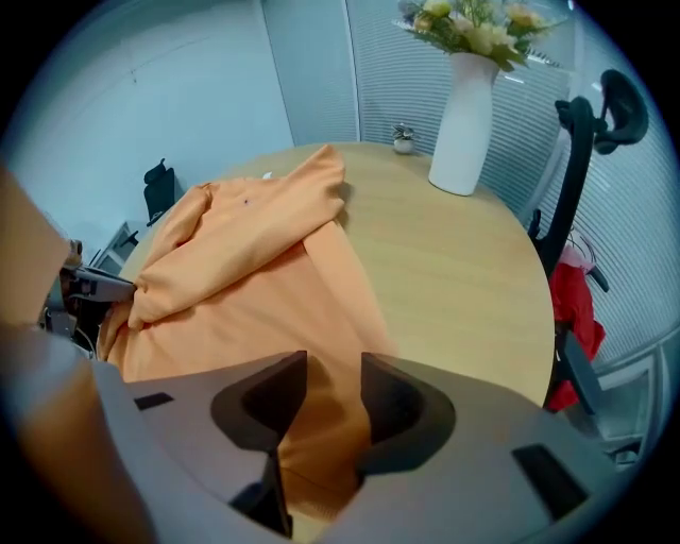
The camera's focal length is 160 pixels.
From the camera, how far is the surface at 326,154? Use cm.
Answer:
21.2
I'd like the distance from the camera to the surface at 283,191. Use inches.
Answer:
8.3
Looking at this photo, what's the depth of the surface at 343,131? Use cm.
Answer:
99.7
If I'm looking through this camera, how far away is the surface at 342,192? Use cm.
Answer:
25.6
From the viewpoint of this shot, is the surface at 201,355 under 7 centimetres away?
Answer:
no
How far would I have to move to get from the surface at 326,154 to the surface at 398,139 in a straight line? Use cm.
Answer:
31.6
